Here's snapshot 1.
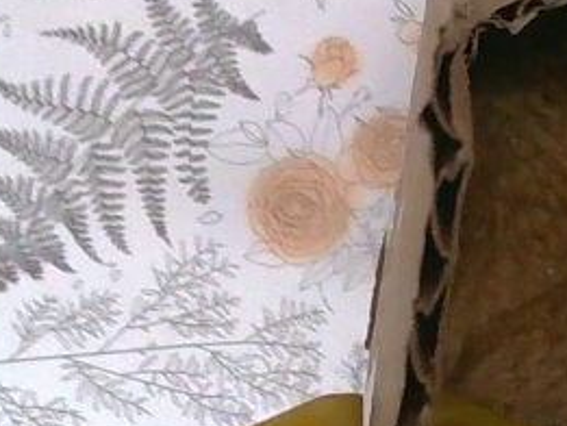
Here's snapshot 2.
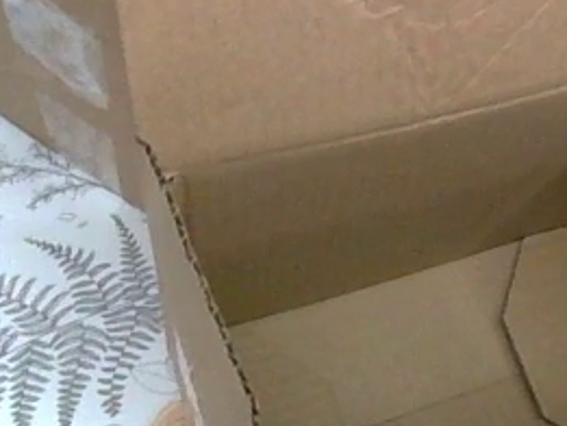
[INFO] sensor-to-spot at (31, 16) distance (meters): 0.324
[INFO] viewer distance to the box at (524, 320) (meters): 0.435
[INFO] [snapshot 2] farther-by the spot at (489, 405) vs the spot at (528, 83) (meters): 0.121
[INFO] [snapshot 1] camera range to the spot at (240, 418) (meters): 0.343
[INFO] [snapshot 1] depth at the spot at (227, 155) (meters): 0.337
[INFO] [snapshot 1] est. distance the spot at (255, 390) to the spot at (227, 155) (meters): 0.092
